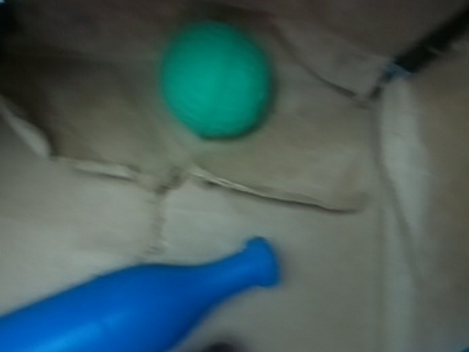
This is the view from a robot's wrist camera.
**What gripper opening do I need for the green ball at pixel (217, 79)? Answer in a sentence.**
Edge to edge, the green ball at pixel (217, 79) spans 38 millimetres.

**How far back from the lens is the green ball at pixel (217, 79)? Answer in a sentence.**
The green ball at pixel (217, 79) is at a depth of 147 millimetres.

